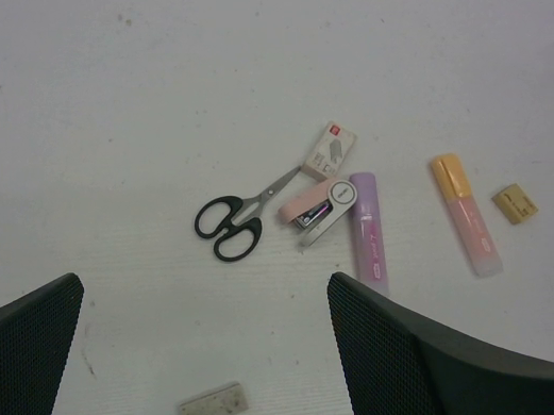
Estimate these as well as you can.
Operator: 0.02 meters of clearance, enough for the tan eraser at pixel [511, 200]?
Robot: nope
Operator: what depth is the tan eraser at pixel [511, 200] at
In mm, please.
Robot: 380 millimeters
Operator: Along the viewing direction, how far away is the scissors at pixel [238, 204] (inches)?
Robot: 14.9 inches
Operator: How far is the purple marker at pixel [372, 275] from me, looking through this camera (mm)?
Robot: 358 millimeters
